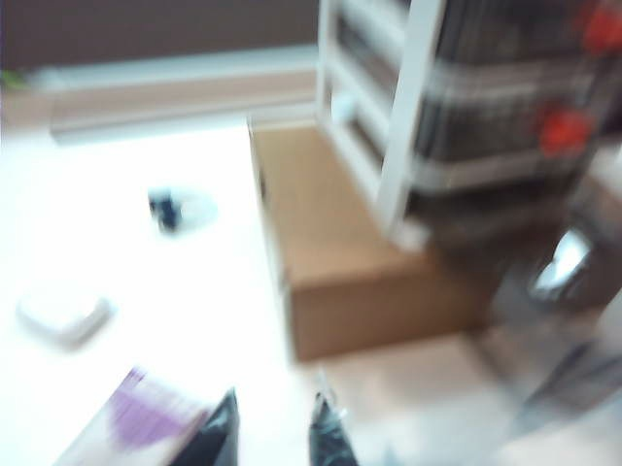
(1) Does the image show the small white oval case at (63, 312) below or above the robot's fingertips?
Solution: above
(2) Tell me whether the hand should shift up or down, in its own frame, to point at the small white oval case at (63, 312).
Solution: down
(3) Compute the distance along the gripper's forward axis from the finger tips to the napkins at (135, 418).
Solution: 91 millimeters
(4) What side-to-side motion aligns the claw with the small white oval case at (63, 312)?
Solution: 163 millimeters to the left
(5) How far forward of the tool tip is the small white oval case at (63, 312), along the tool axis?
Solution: 168 millimeters
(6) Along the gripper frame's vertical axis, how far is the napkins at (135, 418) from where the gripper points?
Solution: 118 millimeters down
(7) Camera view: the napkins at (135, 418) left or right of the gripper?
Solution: left
